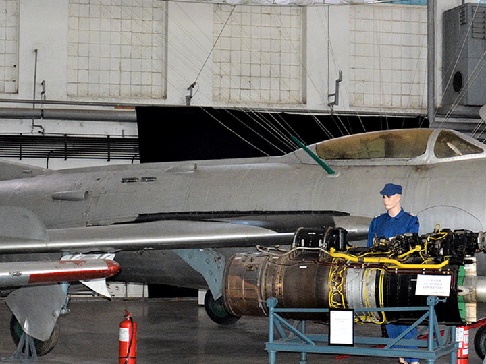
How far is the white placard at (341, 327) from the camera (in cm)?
683.6
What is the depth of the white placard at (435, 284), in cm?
650.0
